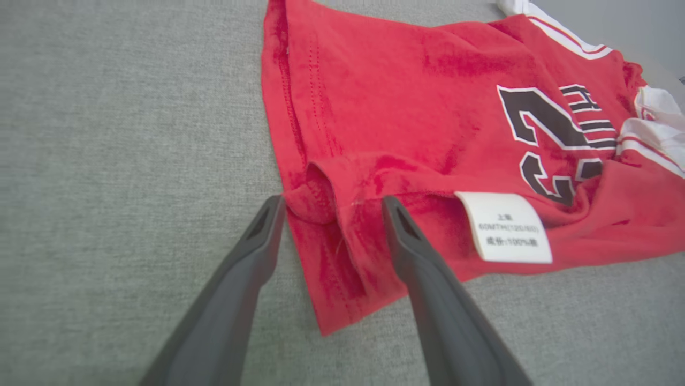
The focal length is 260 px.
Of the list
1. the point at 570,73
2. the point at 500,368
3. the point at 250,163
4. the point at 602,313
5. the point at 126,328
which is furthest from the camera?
the point at 570,73

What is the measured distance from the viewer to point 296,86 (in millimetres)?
144

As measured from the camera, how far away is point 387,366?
0.110m

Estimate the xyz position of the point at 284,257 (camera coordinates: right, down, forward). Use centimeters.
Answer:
(-2.5, 3.1, 11.5)

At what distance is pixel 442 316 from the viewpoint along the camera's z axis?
6.2 cm

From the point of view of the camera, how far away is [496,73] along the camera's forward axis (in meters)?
0.180

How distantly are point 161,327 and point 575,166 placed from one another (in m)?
0.250

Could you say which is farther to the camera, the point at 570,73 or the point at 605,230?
the point at 570,73

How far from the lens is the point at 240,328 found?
0.065 metres

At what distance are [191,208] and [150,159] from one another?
3.1cm

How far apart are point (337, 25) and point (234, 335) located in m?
0.179

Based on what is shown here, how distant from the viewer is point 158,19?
14.9 cm

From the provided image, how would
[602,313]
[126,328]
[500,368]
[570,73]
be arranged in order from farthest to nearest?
[570,73] > [602,313] > [126,328] > [500,368]

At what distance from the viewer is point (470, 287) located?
13.1cm

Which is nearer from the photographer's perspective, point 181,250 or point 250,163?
point 181,250

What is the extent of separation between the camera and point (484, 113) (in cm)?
16.6

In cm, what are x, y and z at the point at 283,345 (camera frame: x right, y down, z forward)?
(-2.3, 6.4, 10.3)

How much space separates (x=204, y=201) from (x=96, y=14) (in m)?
0.137

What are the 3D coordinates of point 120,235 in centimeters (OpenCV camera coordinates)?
(-9.0, 2.0, 10.2)

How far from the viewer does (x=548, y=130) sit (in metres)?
0.176

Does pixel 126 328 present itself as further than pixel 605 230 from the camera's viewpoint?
No

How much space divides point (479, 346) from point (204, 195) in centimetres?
11.3

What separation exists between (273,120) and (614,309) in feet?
0.773
